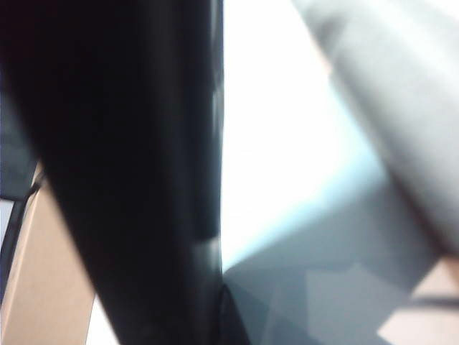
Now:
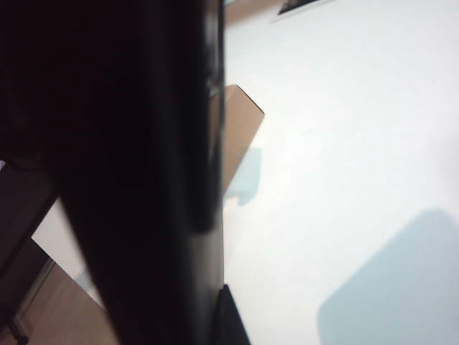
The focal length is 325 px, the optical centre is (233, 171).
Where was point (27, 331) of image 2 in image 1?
out of view
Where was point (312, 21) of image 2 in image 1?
out of view
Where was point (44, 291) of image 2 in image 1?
out of view
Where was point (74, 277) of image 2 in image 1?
out of view
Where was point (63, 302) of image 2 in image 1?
out of view
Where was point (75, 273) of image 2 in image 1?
out of view
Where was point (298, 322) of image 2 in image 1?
out of view
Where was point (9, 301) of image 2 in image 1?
out of view
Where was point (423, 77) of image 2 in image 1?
out of view
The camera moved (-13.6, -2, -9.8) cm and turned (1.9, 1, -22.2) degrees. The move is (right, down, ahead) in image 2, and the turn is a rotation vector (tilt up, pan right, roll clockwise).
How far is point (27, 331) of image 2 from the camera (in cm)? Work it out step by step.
Match in image 1: out of view, so can't triangulate
Estimated depth ≈ 226.6 cm
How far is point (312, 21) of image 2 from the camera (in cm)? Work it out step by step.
Match in image 1: out of view, so can't triangulate
Estimated depth ≈ 52.8 cm
